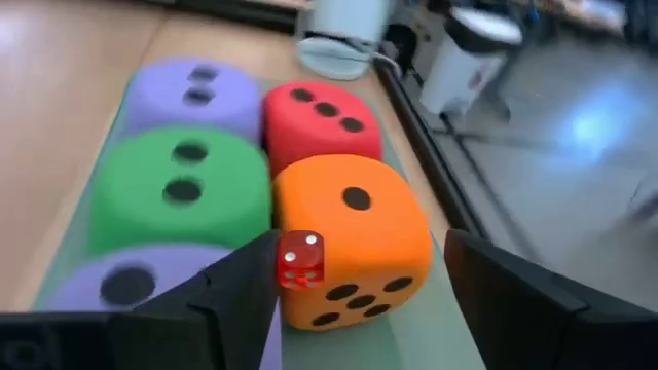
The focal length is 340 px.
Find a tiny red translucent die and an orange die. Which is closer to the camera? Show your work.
Tiny red translucent die: pixel (300, 256), depth ~ 10.1 cm
Orange die: pixel (345, 199), depth ~ 17.3 cm
Compare the depths: 10.1 < 17.3
Answer: tiny red translucent die
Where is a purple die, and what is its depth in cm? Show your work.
Position in the image: (188, 93)
Edges: (127, 95), (260, 103)
Size in pixels = sqrt((260 - 127)**2 + (103 - 95)**2) = 133 px
Physical size ~ 7.7 cm
Distance = focal length * physical size / size in pixels = 340 * 7.7 / 133 = 19.7 cm
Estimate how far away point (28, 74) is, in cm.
30.0
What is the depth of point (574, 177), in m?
2.03
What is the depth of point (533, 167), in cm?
200.3
